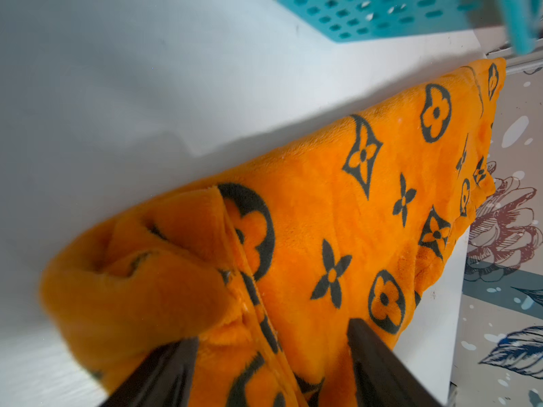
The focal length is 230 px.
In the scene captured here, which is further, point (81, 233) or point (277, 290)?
point (277, 290)

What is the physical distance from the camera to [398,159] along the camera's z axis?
0.220m

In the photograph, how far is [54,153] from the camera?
88mm

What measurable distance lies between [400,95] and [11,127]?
0.847 ft

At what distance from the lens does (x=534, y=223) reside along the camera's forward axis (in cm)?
47.0

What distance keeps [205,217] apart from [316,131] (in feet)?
0.351

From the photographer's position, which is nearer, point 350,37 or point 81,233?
point 81,233

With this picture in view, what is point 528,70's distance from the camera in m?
0.474

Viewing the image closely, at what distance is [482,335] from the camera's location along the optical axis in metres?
0.534

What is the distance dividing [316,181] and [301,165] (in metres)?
0.017

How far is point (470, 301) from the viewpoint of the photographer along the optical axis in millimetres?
551

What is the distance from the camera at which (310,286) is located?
0.165 m

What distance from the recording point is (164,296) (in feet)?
0.242

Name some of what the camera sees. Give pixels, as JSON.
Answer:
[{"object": "thick lip", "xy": [148, 278]}]

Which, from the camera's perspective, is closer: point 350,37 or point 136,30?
point 136,30

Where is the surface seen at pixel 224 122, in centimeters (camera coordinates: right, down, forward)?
(-2.6, -4.2, 12.7)

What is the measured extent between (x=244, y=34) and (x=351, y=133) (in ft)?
0.311

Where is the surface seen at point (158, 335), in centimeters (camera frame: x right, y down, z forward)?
(-3.5, 3.9, 7.3)
